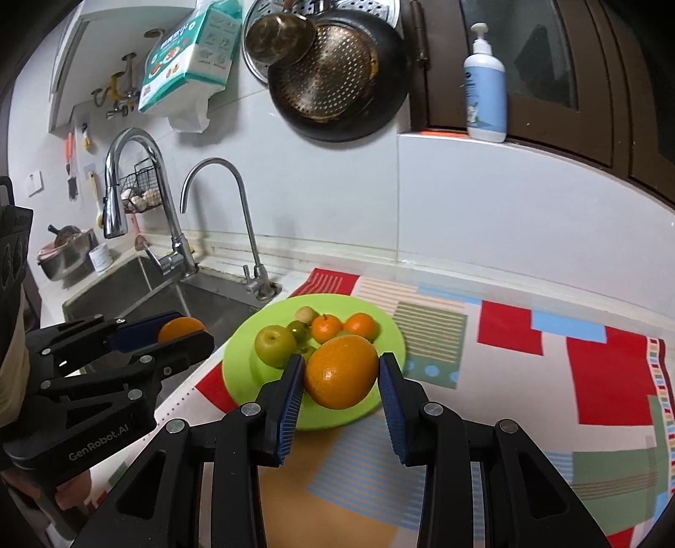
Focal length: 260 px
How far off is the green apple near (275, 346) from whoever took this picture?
27.5 cm
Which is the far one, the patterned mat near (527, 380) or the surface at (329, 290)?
the surface at (329, 290)
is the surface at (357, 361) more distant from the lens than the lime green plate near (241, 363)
no
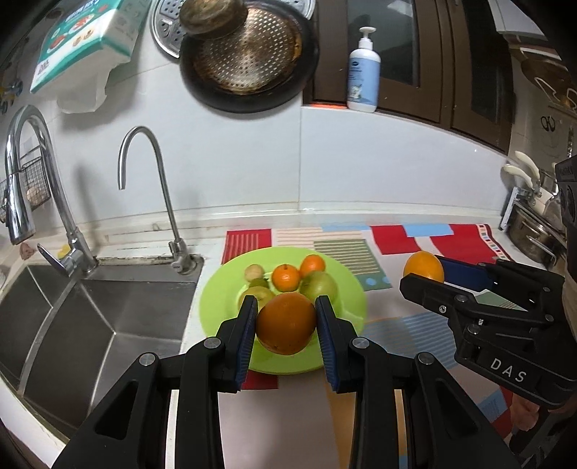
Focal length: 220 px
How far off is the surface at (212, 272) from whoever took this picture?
35.7 cm
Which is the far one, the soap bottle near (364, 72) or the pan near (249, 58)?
the soap bottle
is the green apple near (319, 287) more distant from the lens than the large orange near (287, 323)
yes
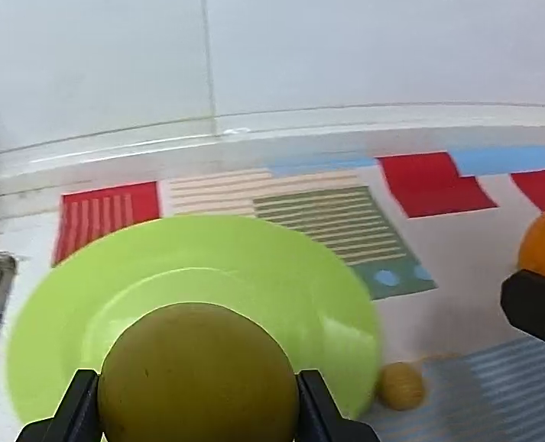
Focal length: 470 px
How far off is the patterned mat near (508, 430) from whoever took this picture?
22.5 cm
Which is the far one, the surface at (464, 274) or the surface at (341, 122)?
the surface at (341, 122)
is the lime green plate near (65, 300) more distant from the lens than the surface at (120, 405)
yes
